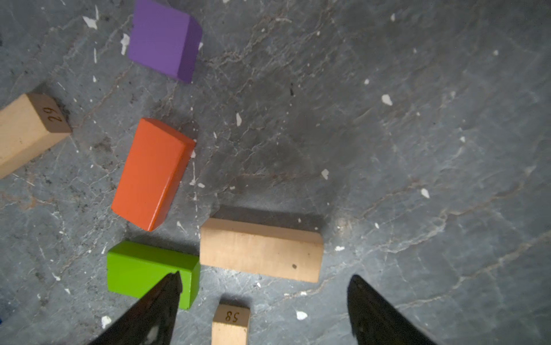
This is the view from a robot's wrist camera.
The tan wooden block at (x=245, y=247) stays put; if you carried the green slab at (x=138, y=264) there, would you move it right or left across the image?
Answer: right
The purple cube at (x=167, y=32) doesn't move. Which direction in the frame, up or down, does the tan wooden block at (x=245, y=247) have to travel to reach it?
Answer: up
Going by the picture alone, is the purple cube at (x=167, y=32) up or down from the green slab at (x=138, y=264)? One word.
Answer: up
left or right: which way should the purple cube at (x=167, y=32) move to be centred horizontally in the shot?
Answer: right
